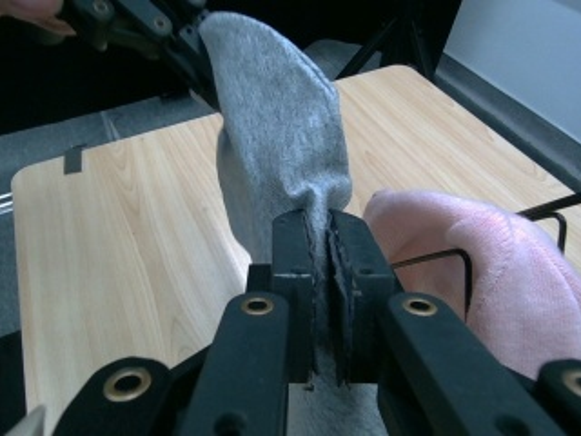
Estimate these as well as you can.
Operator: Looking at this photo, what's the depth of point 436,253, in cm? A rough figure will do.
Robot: 21 cm
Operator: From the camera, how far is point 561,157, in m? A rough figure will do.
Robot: 1.38 m
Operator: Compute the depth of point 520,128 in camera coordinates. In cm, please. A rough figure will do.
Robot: 149 cm
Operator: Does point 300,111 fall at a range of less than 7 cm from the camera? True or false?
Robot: false
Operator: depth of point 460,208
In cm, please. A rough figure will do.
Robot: 19 cm
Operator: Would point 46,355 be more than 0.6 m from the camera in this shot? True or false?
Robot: false
